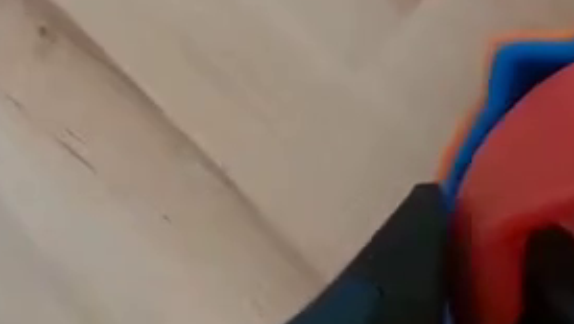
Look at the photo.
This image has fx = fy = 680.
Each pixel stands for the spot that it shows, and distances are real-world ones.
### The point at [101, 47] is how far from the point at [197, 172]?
Roughly 4.5 centimeters.

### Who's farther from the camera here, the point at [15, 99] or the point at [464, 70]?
The point at [15, 99].

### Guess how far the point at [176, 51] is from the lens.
Roughly 19.2 centimeters.

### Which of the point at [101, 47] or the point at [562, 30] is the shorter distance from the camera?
The point at [562, 30].

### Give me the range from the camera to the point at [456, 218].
Roughly 9.3 centimeters.

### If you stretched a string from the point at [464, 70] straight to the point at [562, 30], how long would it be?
Roughly 2.5 centimeters.

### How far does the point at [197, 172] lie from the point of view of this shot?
Roughly 19.8 centimeters.

